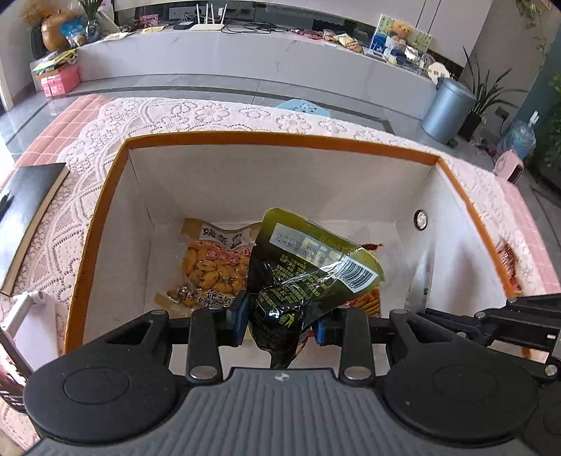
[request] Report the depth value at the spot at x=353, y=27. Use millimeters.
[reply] Close to 1294 mm.
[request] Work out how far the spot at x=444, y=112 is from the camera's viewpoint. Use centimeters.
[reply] The depth is 125.0 cm.
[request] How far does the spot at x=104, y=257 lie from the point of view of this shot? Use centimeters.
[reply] The spot at x=104, y=257 sits about 13.7 cm away.
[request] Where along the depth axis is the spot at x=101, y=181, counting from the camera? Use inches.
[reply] Depth: 11.1 in.
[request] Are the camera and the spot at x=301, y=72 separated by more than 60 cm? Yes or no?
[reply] Yes.
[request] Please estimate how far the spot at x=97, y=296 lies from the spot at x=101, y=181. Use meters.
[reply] I get 0.234 m.
